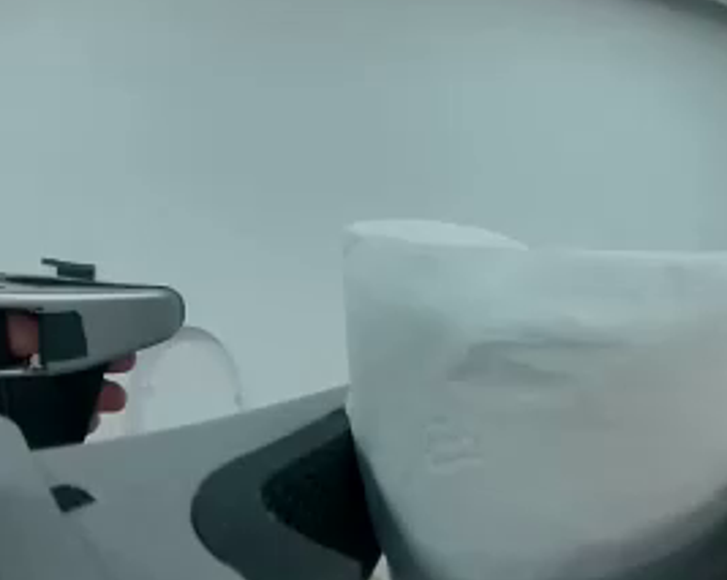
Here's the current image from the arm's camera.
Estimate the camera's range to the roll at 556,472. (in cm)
Depth: 6.8 centimeters.
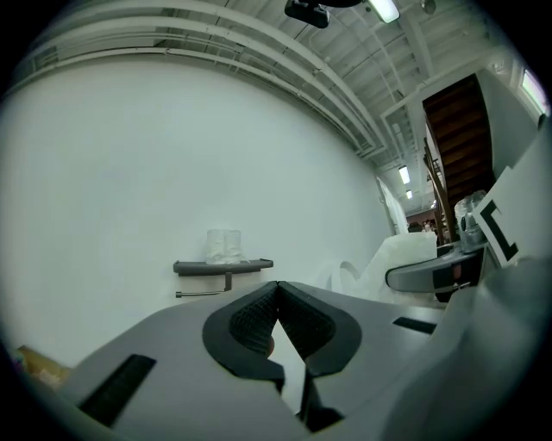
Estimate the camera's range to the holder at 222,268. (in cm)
Depth: 33.7 centimeters.
